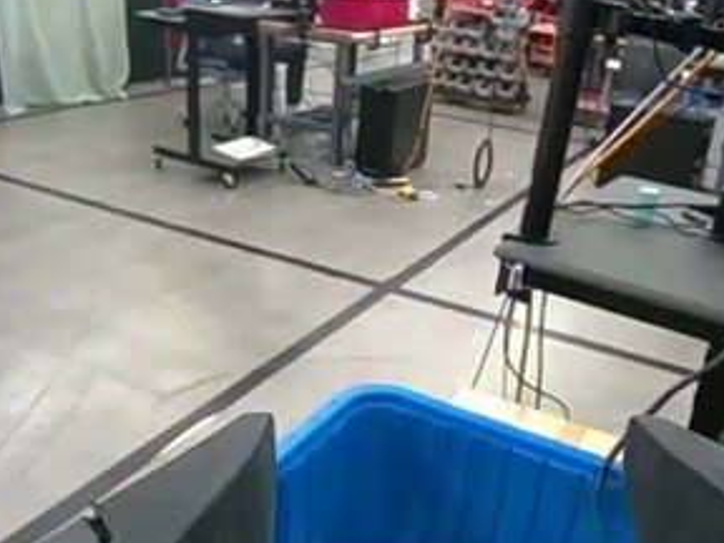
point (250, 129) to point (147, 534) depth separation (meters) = 4.9
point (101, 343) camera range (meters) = 2.9
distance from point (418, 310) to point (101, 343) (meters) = 1.2
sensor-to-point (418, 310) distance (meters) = 3.3
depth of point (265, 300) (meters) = 3.2
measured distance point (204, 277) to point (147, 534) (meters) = 3.4
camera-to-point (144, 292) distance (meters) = 3.2
